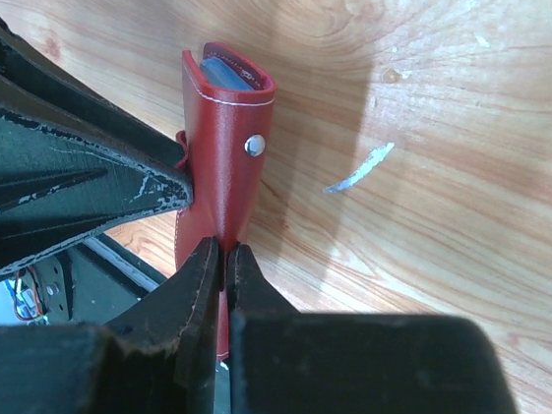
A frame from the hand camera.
Between pixel (537, 170) and pixel (94, 94), the one that lies farther from the camera is pixel (94, 94).
The actual distance between pixel (117, 238) and pixel (352, 95) is close to 19.3 centimetres.
Measured from the camera, pixel (352, 95) is 14.8 centimetres away.
Pixel (94, 94) and pixel (143, 202) sit about 4.6 centimetres from each other.
Behind pixel (143, 202), at a greater camera distance, sits pixel (117, 238), by 12.6 centimetres.
The distance from the camera to pixel (476, 288) comes out to 14.6 centimetres.
The vector from pixel (71, 164) to pixel (476, 288) has a length of 14.0 centimetres.
The distance between the lens and pixel (71, 164) is 13.1 centimetres.
